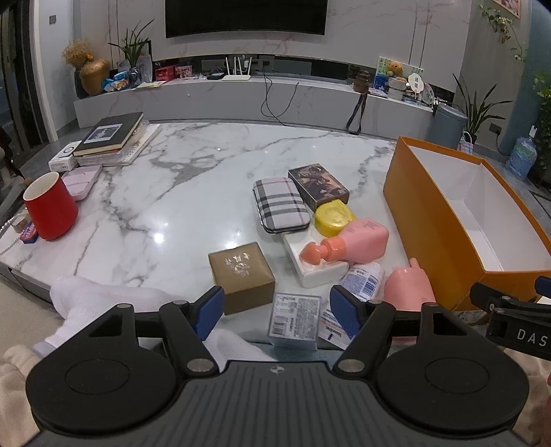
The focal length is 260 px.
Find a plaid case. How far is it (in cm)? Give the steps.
Position in the image: (280, 205)
Edge pixels: (258, 211), (302, 199)
Size in the image = √((302 - 258)² + (211 - 199)²) = 46 px
True size ≈ 6.2 cm
Depth = focal length × true size / size in the image = 260 × 6.2 / 46 = 35.0 cm
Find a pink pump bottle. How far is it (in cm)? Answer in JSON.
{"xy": [354, 241], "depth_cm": 27.3}
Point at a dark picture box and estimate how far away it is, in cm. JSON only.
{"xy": [318, 184], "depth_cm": 36.2}
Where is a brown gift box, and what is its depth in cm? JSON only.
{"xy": [241, 277], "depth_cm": 25.3}
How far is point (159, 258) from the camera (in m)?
0.32
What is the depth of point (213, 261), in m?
0.27
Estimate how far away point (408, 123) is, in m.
1.60
